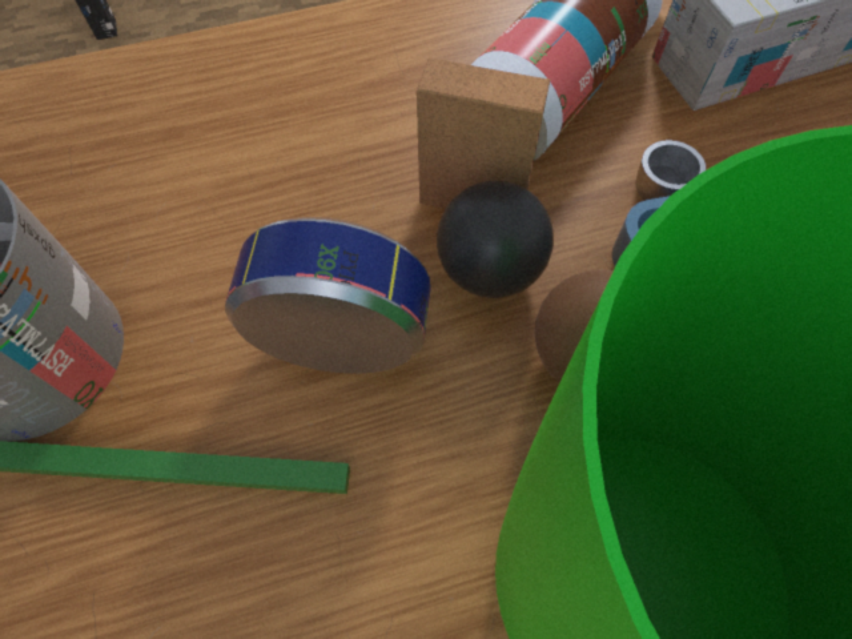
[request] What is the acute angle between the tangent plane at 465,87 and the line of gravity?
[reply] ~90 deg
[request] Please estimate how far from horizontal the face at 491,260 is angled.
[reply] ~53 deg
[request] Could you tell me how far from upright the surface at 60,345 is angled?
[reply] ~1 deg
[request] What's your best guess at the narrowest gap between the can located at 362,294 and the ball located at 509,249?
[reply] ~0.7 in
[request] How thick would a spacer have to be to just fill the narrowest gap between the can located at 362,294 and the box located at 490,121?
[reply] ~2.7 in
